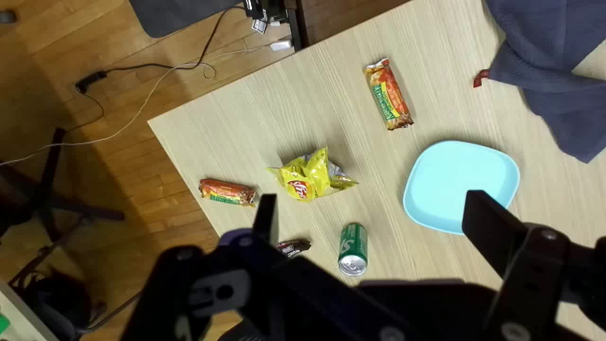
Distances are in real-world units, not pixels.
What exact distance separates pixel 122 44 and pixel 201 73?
1.117 ft

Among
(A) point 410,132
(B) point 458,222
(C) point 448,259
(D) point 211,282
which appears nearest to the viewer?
(D) point 211,282

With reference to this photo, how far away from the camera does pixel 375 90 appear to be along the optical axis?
0.588 meters

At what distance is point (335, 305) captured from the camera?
0.077 m

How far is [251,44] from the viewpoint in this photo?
1.320 meters

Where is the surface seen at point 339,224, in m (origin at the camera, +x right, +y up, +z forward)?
(0.072, -0.126, 0.753)

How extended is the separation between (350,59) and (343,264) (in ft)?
1.240

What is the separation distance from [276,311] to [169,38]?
4.849 feet

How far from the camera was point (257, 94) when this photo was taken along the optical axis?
65.4 centimetres

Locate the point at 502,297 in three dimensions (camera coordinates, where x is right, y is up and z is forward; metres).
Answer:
(0.045, -0.030, 0.079)

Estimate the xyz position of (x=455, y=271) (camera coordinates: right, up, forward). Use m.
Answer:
(0.325, -0.229, 0.755)

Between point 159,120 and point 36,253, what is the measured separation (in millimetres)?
1980

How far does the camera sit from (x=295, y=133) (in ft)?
2.217

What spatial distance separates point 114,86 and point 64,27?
28.8cm

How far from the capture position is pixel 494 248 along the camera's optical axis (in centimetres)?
13.4

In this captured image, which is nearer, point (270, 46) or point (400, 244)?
point (400, 244)

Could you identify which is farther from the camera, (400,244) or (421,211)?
(400,244)

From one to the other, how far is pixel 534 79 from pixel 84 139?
1803 millimetres

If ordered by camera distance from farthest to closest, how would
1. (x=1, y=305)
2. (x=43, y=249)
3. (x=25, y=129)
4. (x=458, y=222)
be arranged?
(x=43, y=249) > (x=25, y=129) > (x=1, y=305) > (x=458, y=222)

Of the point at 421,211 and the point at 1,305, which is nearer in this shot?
the point at 421,211

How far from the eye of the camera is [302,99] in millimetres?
643

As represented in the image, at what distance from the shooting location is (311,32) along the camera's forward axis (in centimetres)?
126.6

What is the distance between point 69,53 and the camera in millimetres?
1466
